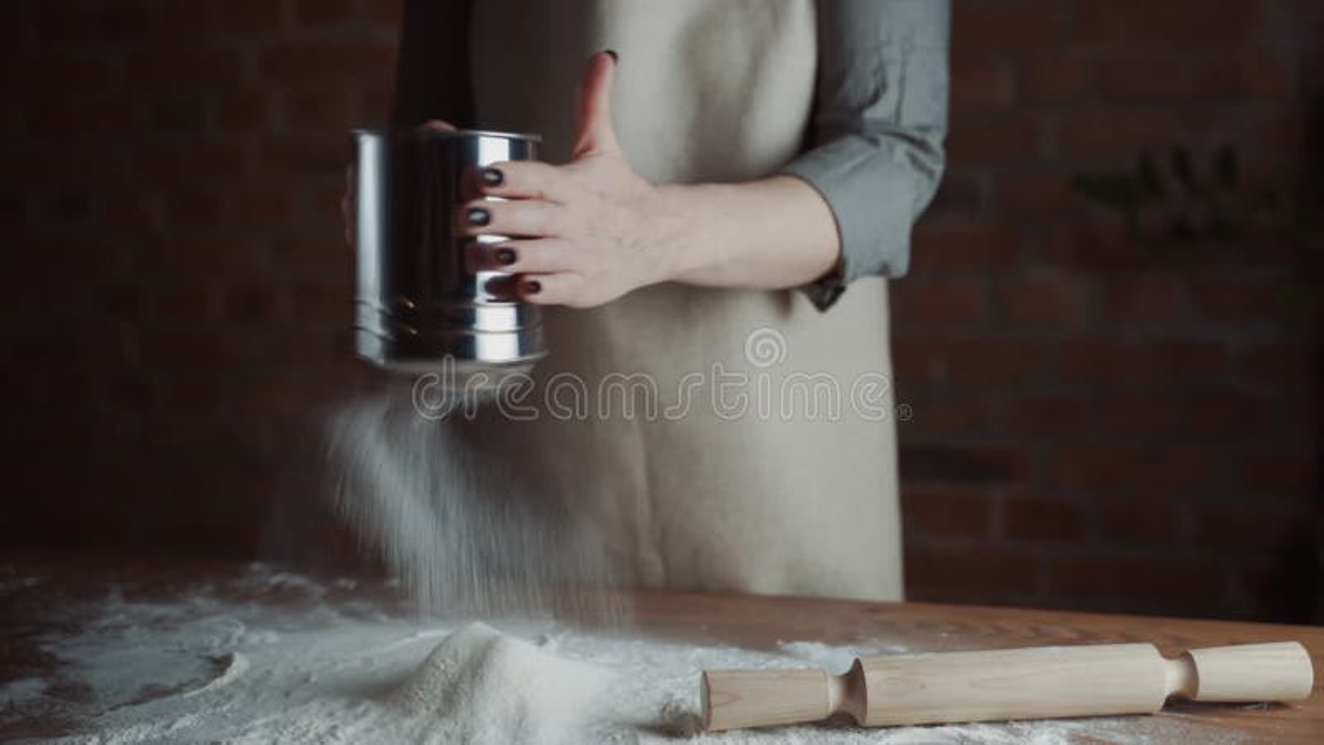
> depth of the sifter body
About 1.17 m
> Need depth of the wooden rolling pin from the camera.
About 1.15 m
> How far is point (657, 315) from me, looking through this camera?
About 1.51 m
> Let me know the depth of point (422, 514).
About 1.44 m
> Checking: how far is point (763, 43) from my camera right now?
About 1.53 m
> Calculate the distance from the wooden rolling pin near (1008, 682) to the sifter body near (432, 262).
About 0.40 m
> is point (781, 325) further away than 1 m from cam
Write 1 for yes and 0 for no.
1
